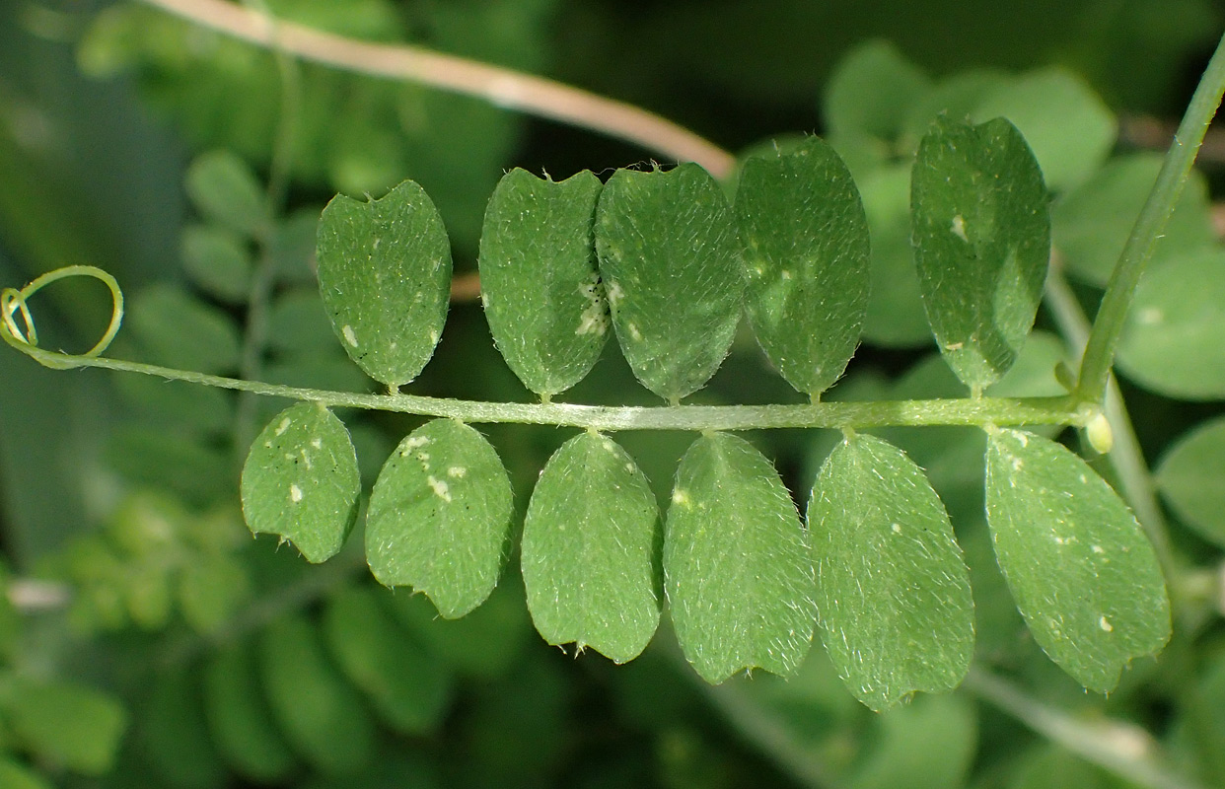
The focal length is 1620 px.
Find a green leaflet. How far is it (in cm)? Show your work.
Pixel: (887, 575)
Edge pixels: (858, 435), (911, 692)
Span in pixels = √((911 - 858)² + (692 - 435)²) = 262 px
Actual span ≈ 1.3 cm
Depth = focal length · actual span / span in pixels = 1620 · 1.3 / 262 = 8.0 cm
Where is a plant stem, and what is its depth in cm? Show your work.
Pixel: (627, 416)
Edge pixels: (10, 343), (1083, 424)
Span in pixels = √((1083 - 10)² + (424 - 343)²) = 1076 px
Actual span ≈ 5.4 cm
Depth = focal length · actual span / span in pixels = 1620 · 5.4 / 1076 = 8.1 cm
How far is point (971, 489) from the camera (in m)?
0.107
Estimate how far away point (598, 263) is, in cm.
8.2
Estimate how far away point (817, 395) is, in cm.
8.4
